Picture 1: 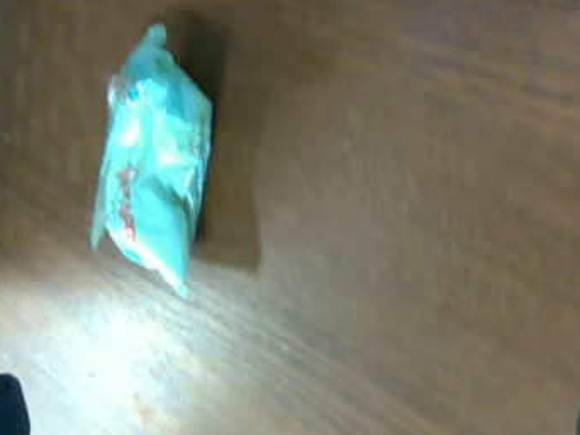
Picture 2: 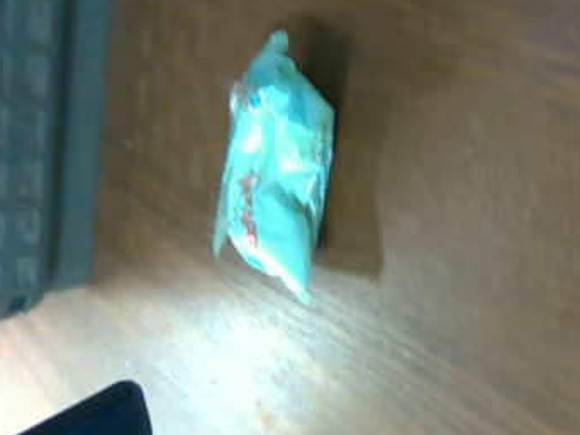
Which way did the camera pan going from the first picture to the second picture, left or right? left
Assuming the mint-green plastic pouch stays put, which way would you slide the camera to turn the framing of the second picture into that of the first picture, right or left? right
